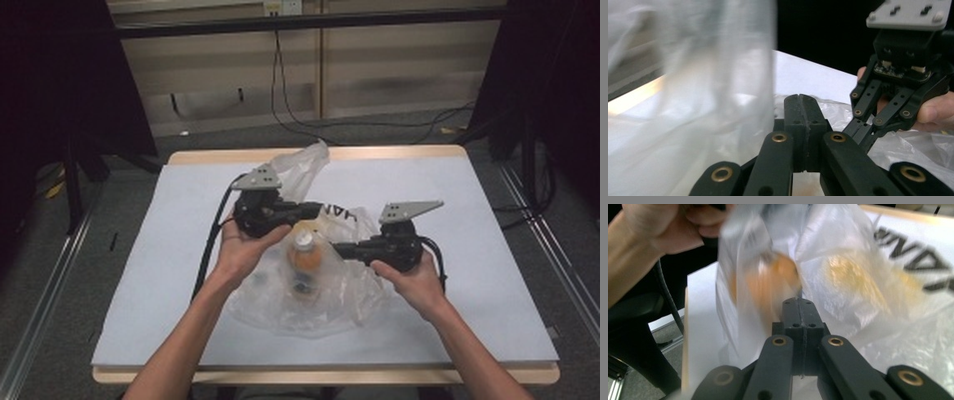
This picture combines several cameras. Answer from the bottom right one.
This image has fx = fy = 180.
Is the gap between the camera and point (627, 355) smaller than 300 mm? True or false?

False

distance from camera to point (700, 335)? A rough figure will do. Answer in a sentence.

The depth is 300 mm.

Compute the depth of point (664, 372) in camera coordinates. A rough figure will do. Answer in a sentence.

The depth is 453 mm.

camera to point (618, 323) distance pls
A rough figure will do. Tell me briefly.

Roughly 322 mm from the viewpoint.

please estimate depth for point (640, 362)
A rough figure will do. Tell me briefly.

Roughly 409 mm from the viewpoint.

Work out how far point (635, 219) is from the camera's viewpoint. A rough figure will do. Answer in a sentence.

I'd say 156 mm.

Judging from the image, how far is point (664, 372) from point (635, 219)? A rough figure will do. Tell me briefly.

Around 426 mm.

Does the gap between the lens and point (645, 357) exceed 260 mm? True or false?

True

